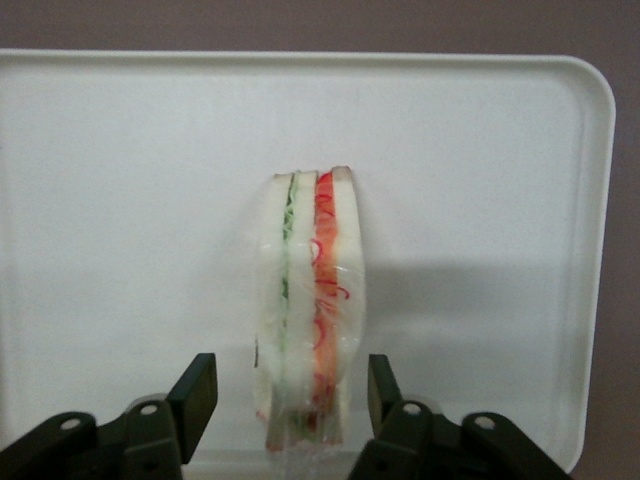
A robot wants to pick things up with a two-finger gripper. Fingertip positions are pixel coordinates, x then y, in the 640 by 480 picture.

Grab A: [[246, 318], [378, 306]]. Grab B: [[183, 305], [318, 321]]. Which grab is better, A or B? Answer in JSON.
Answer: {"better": "A", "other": "finger_hits_object"}

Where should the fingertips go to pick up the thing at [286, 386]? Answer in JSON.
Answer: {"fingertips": [[238, 303], [383, 304]]}

